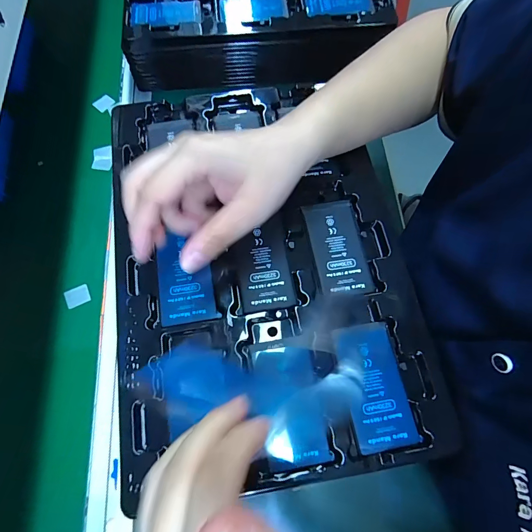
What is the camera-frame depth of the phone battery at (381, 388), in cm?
25.6
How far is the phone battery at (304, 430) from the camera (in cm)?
25.0
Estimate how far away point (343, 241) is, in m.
0.29
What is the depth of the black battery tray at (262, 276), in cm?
28.8
